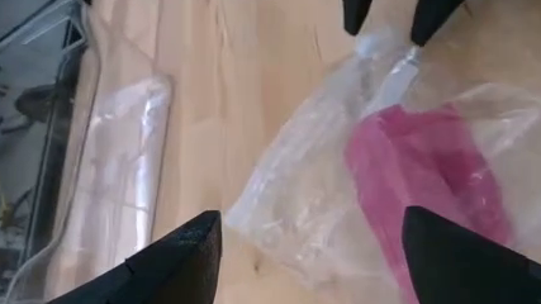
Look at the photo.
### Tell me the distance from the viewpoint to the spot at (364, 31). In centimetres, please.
29.9cm.

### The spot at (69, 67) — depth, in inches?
20.4in.

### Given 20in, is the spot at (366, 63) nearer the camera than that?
Yes.

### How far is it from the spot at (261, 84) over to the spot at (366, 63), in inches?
3.6in.

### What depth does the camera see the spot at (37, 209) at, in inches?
17.4in.

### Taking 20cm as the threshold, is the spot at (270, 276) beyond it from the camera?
Yes.

